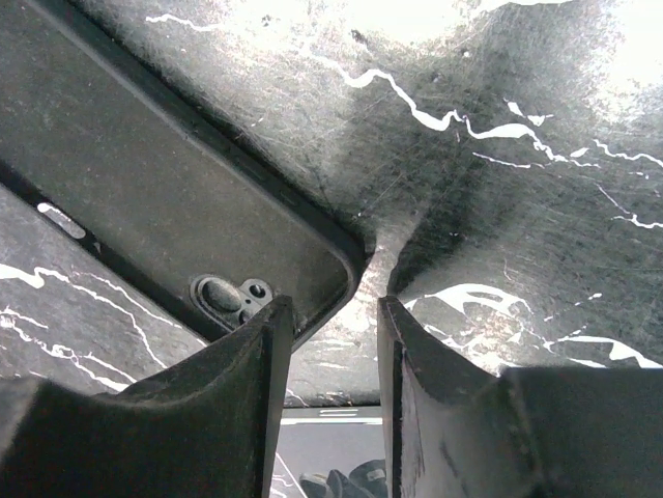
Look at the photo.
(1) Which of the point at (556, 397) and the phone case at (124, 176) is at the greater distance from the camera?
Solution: The phone case at (124, 176).
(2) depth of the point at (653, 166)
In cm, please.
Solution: 10.7 centimetres.
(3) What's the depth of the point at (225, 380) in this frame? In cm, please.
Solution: 8.0 centimetres.
